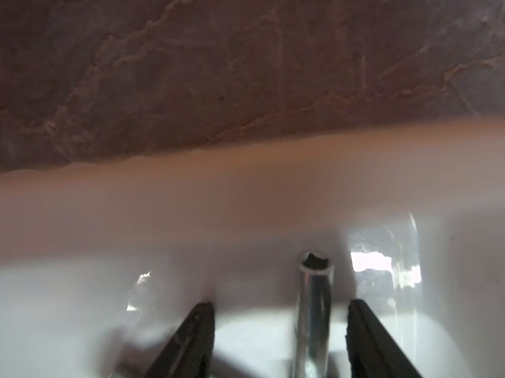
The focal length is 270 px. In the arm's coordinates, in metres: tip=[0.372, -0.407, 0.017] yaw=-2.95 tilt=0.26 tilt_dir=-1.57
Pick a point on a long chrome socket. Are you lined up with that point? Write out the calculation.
Long chrome socket: pixel (312, 323)
Going straight down, the gripper lands at: (279, 311)
Offset right in the image ≈ 0.011 m
Offset up in the image ≈ 0.000 m
Image right, in the arm's axes = (cos(yaw), sin(yaw)) = (cos(-2.95), sin(-2.95)) = (-0.982, -0.190)
Image up, in the arm's axes = (-sin(yaw), cos(yaw)) = (0.190, -0.982)
Move = offset right × image right + offset up × image up = 0.011 × (-0.982, -0.190) + 0.000 × (0.190, -0.982) = (-0.011, -0.002) m
Goal = tip + move = (0.372, -0.407) + (-0.011, -0.002) = (0.361, -0.409) m
Distance to move = √((-0.011)² + (-0.002)²) = 0.011 m
Lined up (within 0.02 m)? 0.011 < 0.02, so yes
